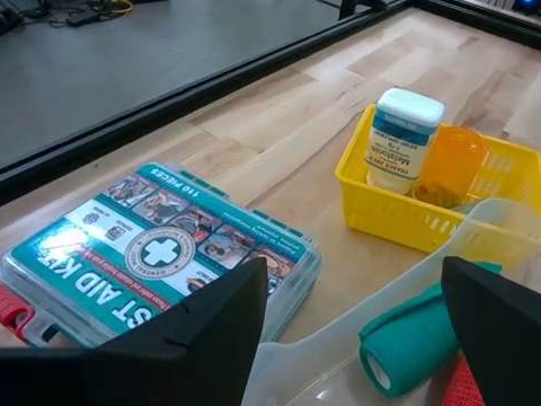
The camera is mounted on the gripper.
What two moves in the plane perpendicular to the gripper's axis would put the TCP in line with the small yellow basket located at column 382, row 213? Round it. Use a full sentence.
To center the small yellow basket located at column 382, row 213 on the tool axis, the gripper moves 3 centimeters right and 4 centimeters down.
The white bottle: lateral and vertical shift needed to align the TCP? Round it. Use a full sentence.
Depth aside, aligning with the white bottle needs a move of 5 centimeters right and 3 centimeters up.
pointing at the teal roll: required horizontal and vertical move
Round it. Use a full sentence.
The horizontal and vertical correction to target the teal roll is 4 centimeters right and 8 centimeters down.
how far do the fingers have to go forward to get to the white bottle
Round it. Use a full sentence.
Projected onto the approach axis, the distance from the fingertips to the white bottle comes to 17 centimeters.
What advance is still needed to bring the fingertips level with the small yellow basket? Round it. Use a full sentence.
For the fingertips to be even with the small yellow basket, the arm must advance 15 centimeters.
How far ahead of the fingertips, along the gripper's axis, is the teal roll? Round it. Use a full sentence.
Moving straight along its axis, the tool tip reaches the level of the teal roll after 6 centimeters.
